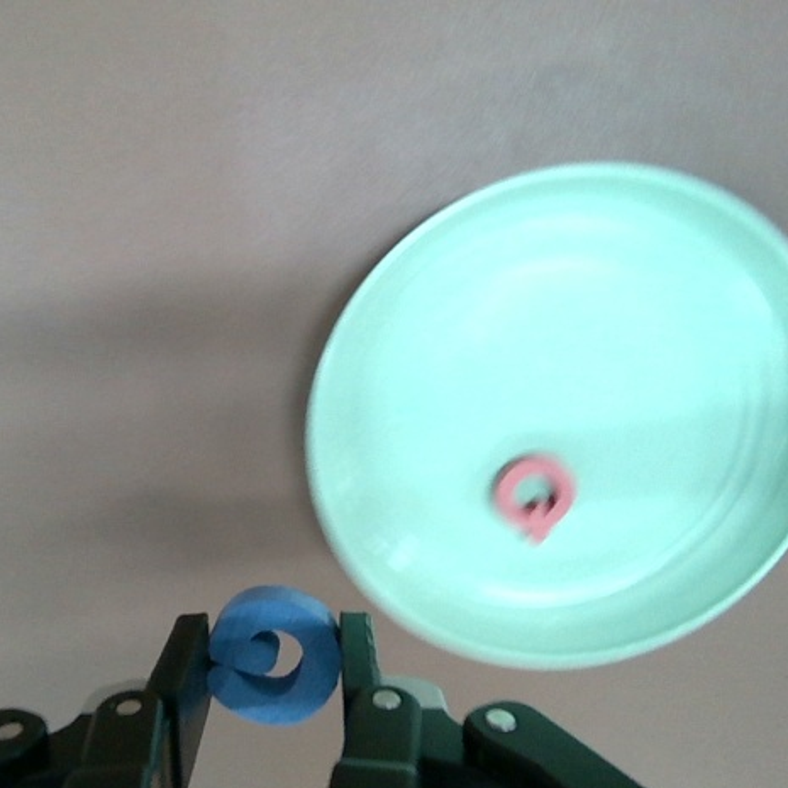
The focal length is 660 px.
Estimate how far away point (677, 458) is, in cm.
26.9
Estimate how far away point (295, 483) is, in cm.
28.4
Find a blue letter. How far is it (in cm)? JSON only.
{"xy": [273, 654], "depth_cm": 15.0}
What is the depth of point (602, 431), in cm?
26.8
